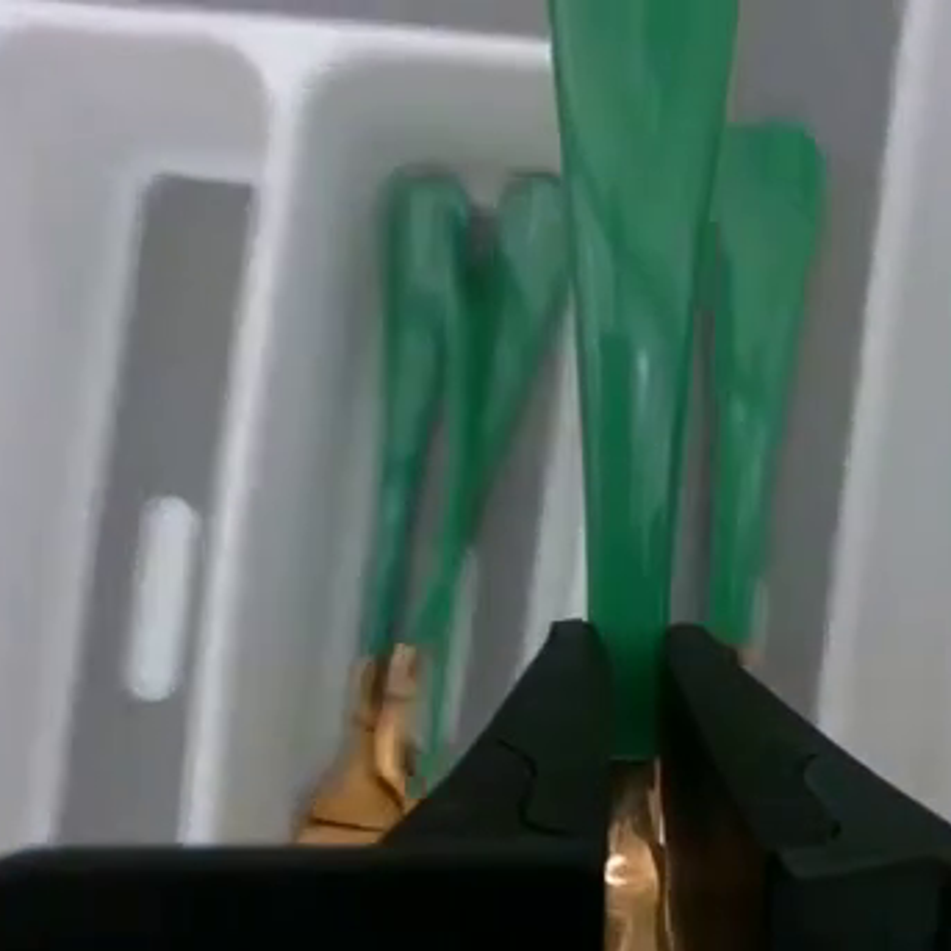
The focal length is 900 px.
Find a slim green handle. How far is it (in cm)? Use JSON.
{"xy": [422, 195], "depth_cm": 16.9}
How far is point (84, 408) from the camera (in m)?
0.188
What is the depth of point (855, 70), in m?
0.170
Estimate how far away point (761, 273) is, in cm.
16.5
